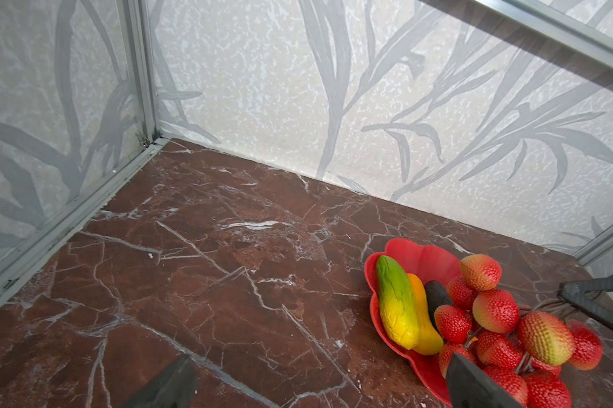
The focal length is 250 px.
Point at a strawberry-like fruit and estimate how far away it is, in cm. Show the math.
Location: (496, 314)
Edges: (492, 330), (500, 290)
Apparent size = √((500 - 492)² + (330 - 290)²) = 41 px
Actual size ≈ 4.0 cm
Depth = focal length × actual size / apparent size = 250 × 4.0 / 41 = 24.4 cm
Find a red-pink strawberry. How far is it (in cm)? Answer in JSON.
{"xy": [453, 323], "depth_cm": 30.6}
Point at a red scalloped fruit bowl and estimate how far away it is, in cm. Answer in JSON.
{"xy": [428, 262], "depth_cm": 46.3}
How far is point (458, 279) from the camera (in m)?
0.323
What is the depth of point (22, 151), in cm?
33.2
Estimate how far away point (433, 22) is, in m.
0.446
